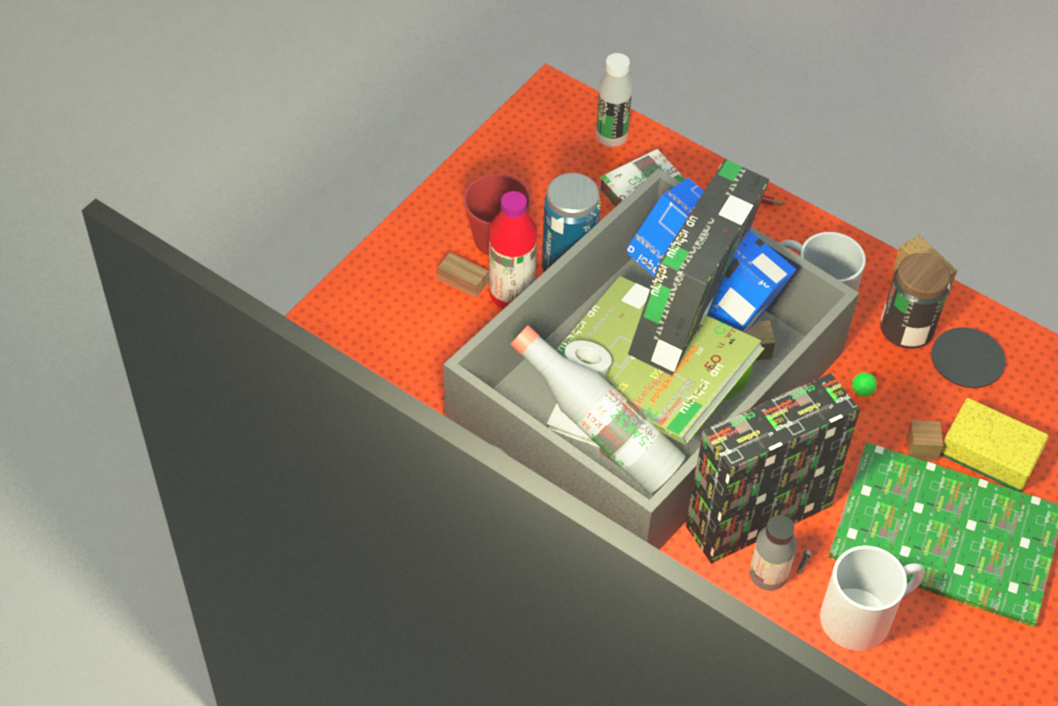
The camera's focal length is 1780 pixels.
Input: what depth is the spot at x=998, y=231 at
Report lengths in cm. Leave out the unit.
Output: 336
Input: Quick one: depth of the cube @ x=924, y=440? Report lengths in cm. Leave out the unit.
Output: 209
Input: Is the book @ x=952, y=531 more distant from the camera than 90 centimetres?
Output: yes
Input: Where along the depth axis is the spot at x=589, y=45, counting from the camera? Report lengths in cm. Leave out the unit.
Output: 363
